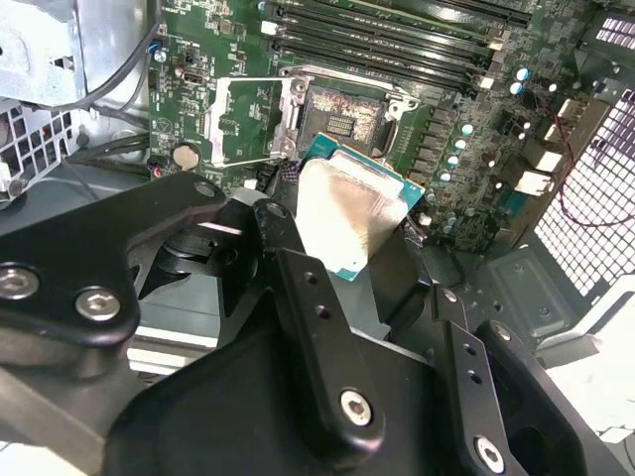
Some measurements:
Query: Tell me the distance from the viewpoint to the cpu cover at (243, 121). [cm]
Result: 29.8 centimetres
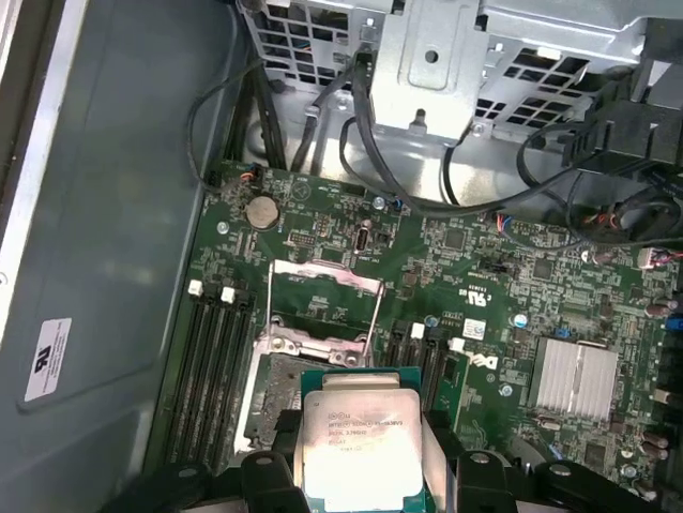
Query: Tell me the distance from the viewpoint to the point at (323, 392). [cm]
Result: 15.6 centimetres
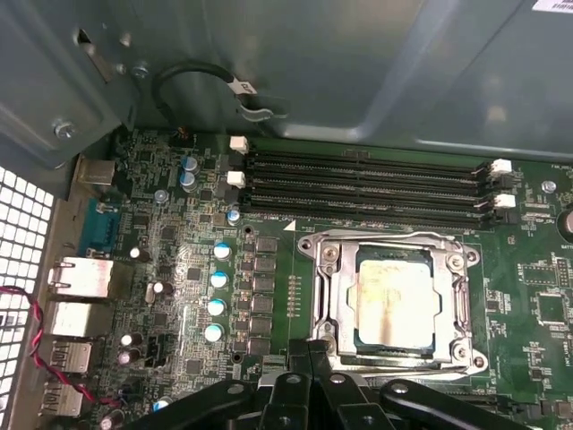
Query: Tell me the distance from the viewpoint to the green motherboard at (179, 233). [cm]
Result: 19.3 centimetres
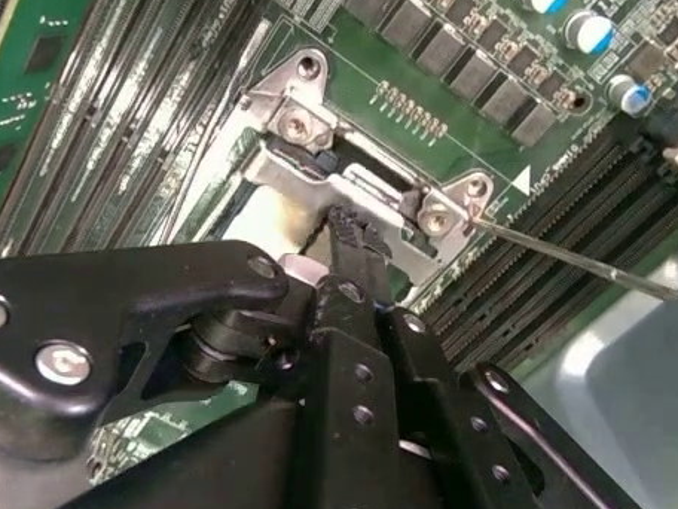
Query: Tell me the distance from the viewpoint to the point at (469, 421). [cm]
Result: 9.3 centimetres
